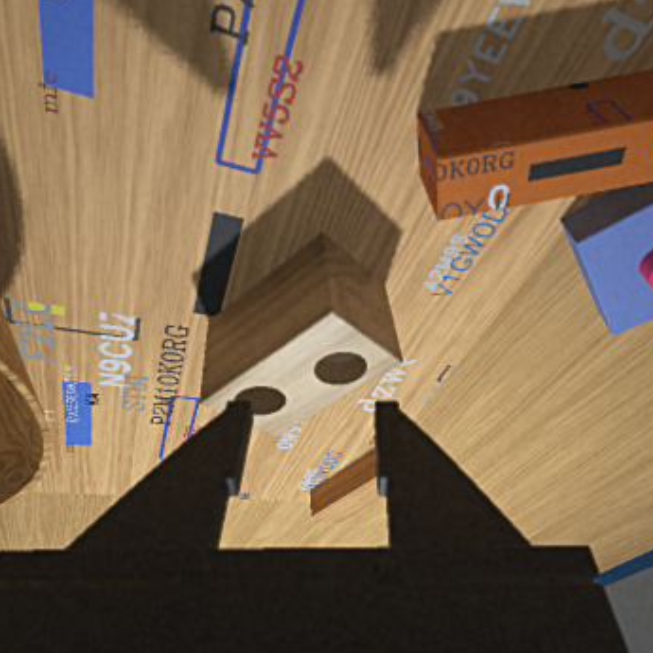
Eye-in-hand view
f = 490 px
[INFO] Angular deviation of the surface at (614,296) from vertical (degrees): 90°
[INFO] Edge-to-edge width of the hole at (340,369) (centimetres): 2.0 centimetres
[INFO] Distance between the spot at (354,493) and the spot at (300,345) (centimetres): 18.5 centimetres
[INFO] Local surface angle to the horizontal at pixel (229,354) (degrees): 90°
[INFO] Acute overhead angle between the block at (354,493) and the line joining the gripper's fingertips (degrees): 49°
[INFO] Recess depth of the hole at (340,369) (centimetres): 1.1 centimetres
